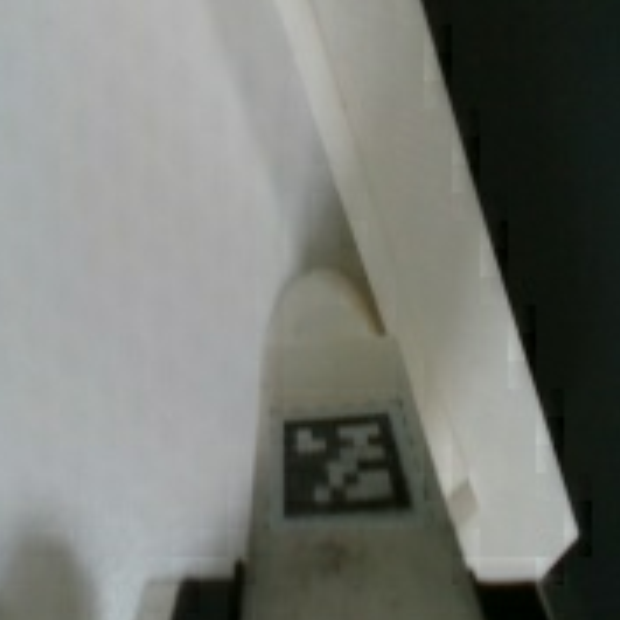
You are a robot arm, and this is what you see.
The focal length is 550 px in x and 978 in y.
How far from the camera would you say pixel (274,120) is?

~14.8cm.

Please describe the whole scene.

A light-coloured finger with a rounded tip comes up from the bottom edge, carrying a black-and-white square marker. A long off-white bar runs diagonally from the top down to the lower right, close against the finger. The left side is a plain pale surface with soft shadows, and the right side is very dark.

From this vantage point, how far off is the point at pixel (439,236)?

~12.8cm.

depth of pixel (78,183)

~14.9cm.

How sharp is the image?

It is soft and somewhat blurry, with little fine detail.

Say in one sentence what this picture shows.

A pale gripper finger with a black-and-white square marker on it rests beside a long white bar, with a plain light surface on the left and a dark area on the right.

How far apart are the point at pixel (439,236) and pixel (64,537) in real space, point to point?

~11.9cm.

